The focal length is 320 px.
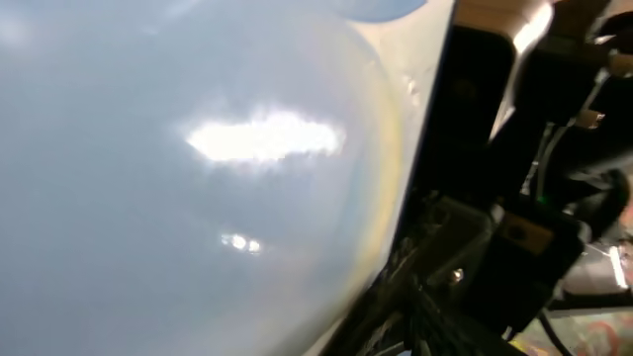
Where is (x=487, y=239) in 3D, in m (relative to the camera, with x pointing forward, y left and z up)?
(0.102, -0.054, -0.019)

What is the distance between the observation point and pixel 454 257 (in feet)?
0.322

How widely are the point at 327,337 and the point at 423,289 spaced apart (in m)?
0.031

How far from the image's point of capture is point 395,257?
3.92 inches

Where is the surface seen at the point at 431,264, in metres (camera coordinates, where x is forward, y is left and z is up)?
(0.097, -0.035, -0.026)

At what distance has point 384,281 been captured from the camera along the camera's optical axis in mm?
96

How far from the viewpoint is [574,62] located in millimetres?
80

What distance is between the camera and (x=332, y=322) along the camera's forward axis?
91 millimetres

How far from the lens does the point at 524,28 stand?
0.079m

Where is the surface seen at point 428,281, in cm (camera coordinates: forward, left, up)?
(9.5, -3.3, -3.1)

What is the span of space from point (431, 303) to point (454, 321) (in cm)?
1.1

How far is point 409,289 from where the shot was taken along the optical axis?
0.094 meters

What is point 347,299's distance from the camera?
0.297 feet

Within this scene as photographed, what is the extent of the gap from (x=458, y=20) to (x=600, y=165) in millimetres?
129

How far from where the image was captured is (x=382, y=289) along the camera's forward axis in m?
0.095
